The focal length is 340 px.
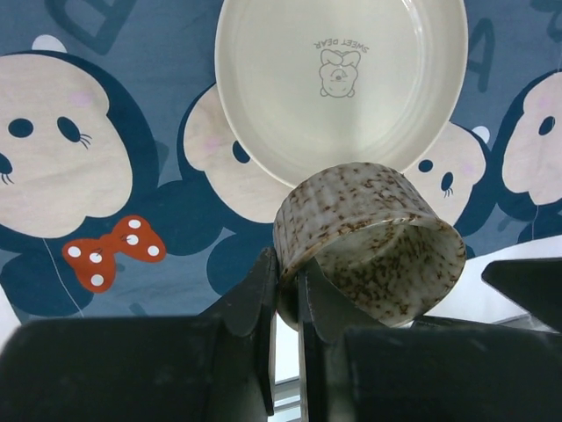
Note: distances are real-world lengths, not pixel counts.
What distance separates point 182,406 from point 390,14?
0.303 metres

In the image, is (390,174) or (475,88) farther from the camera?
(475,88)

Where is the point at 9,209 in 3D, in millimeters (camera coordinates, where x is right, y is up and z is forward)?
(-212, 2, 260)

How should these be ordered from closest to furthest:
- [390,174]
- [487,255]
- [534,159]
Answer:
[390,174] → [534,159] → [487,255]

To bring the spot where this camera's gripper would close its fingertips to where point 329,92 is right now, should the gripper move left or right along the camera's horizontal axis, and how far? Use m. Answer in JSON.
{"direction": "right", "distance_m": 0.035}

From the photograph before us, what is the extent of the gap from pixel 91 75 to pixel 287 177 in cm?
15.9

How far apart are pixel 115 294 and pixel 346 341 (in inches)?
12.39

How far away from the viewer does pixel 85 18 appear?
0.228 m

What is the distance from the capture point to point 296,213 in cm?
12.8

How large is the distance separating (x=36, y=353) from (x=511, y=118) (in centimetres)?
39.9

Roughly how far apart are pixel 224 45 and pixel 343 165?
6.10 inches

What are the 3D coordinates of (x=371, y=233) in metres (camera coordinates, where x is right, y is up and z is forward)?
(0.039, -0.010, 0.155)

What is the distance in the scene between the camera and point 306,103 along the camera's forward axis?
10.92 inches

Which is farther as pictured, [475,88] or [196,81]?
[475,88]

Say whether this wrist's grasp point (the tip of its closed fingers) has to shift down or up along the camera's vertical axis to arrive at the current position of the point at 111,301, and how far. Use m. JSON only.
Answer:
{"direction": "down", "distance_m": 0.062}

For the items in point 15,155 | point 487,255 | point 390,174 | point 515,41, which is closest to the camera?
point 390,174

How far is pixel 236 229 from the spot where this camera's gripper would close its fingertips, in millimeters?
167

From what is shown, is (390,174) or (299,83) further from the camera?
(299,83)

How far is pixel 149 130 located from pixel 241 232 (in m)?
0.115

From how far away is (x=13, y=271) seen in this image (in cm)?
27.8

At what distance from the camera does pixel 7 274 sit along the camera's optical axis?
27.8 centimetres

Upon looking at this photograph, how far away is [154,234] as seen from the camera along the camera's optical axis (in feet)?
0.965

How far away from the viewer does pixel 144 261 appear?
0.988 ft

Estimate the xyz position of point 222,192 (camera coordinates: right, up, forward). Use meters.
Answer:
(-0.054, 0.017, 0.293)

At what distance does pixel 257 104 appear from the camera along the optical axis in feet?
0.880

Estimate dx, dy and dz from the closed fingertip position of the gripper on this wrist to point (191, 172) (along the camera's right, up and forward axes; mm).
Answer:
(-77, 51, 131)

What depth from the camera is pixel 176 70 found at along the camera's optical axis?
0.251 meters
